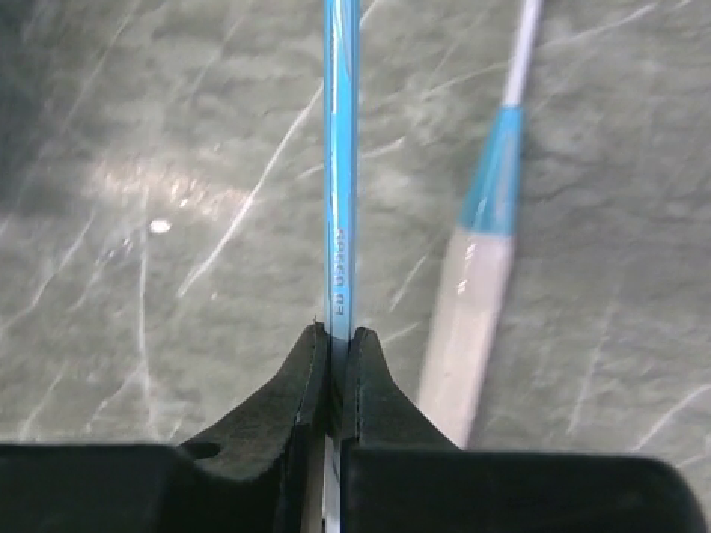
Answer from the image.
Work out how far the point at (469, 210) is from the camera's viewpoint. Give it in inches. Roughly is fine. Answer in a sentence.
In camera coordinates, the point at (469, 210) has a depth of 9 inches.
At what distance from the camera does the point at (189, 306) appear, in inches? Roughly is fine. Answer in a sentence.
The z-distance from the camera to the point at (189, 306) is 10 inches.
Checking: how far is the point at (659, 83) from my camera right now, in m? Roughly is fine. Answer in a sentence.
In this image, the depth of the point at (659, 83) is roughly 0.23 meters.
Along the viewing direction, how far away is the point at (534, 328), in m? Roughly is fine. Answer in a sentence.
Relative to the camera, the point at (534, 328) sits at a depth of 0.26 meters.
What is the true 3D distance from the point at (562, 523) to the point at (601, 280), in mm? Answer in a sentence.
distance from the point at (562, 523) to the point at (601, 280) is roughly 244 millimeters
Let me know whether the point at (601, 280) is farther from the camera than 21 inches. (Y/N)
N
